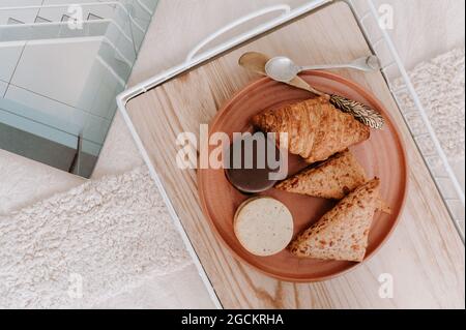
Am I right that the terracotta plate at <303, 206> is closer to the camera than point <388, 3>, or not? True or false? true
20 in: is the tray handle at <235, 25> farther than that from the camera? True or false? true
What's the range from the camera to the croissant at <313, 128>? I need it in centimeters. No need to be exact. The camera is 75 cm from the croissant at <313, 128>.
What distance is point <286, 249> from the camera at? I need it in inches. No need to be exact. Point <286, 249> sits about 30 in away.
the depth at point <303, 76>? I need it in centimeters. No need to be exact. Looks like 77 cm.
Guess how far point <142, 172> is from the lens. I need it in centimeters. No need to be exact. Its depth is about 91 cm.
